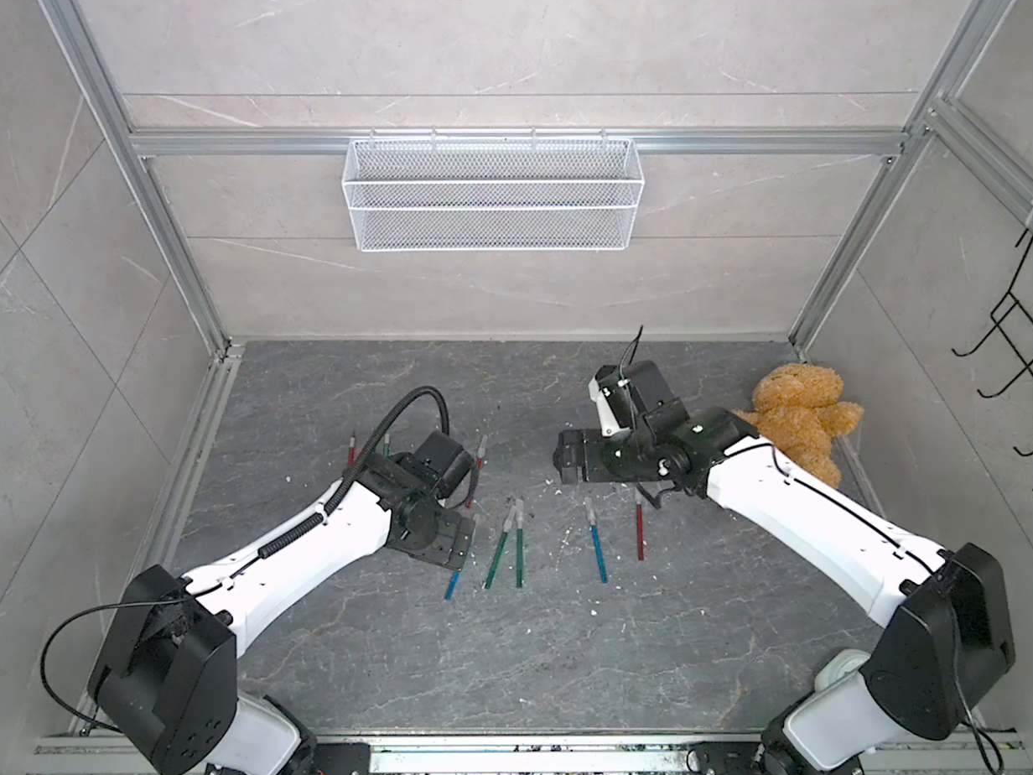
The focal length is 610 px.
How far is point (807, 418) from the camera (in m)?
0.996
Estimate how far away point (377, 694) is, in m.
0.816
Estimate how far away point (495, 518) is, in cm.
98.0
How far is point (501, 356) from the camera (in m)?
1.203
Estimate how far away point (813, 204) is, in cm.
104.7
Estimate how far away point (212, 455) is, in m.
1.068
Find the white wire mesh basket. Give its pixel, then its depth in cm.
(413, 201), 89.9 cm
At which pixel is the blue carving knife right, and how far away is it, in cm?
(588, 501), 99.7 cm
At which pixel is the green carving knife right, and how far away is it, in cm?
(521, 534), 96.5 cm
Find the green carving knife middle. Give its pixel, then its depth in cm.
(495, 561), 93.5 cm
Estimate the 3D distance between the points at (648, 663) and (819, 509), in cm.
44.3
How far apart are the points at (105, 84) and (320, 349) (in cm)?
54.3
